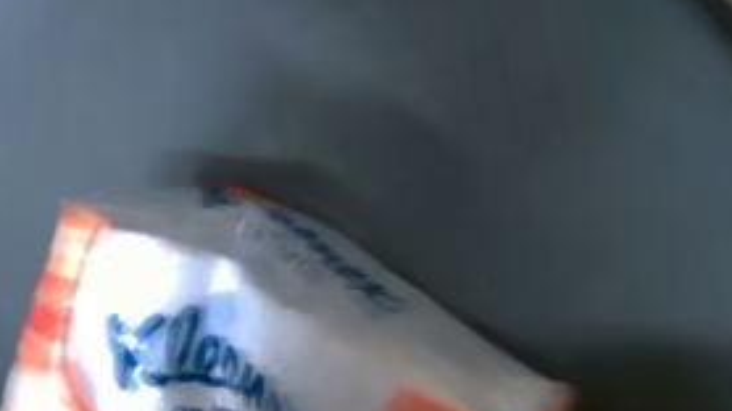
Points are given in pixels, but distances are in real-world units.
* **distance from the spot at pixel (59, 3) to the spot at pixel (343, 343):** 6.4 centimetres
* **sensor-to-spot at pixel (188, 77) distance:** 10.9 centimetres
* **the spot at pixel (343, 343) distance from lens:** 7.5 centimetres
* **camera range to the spot at pixel (59, 3):** 11.3 centimetres
* **true distance the spot at pixel (327, 64) to the spot at pixel (188, 77):** 1.8 centimetres
* **measured distance the spot at pixel (656, 159) to the spot at pixel (498, 267):** 2.2 centimetres
* **the spot at pixel (327, 64) distance to camera:** 10.4 centimetres
* **the spot at pixel (656, 159) camera distance:** 9.3 centimetres
